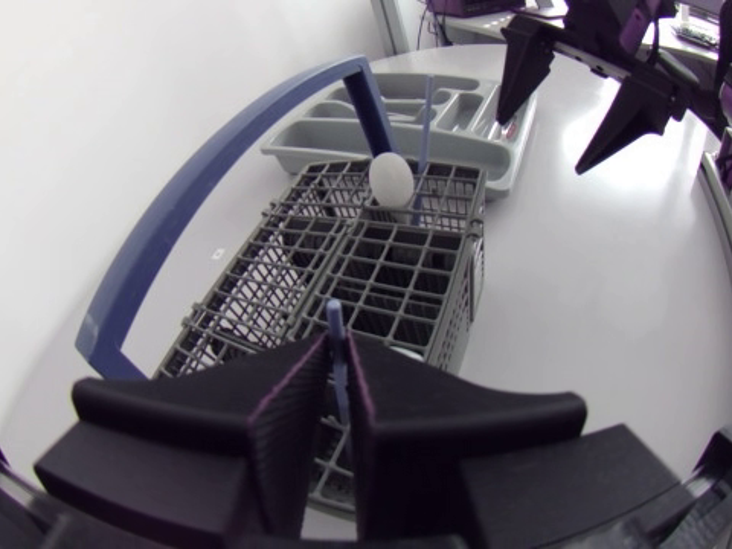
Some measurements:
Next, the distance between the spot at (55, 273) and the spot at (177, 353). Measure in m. 0.49 m or so.
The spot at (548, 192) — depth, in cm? Roughly 35 cm.
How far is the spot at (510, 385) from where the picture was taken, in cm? Close to 24 cm.
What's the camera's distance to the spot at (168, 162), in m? It's 0.59 m away.
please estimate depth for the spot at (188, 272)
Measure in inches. The camera is 17 in from the spot at (188, 272).
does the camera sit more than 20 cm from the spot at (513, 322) yes
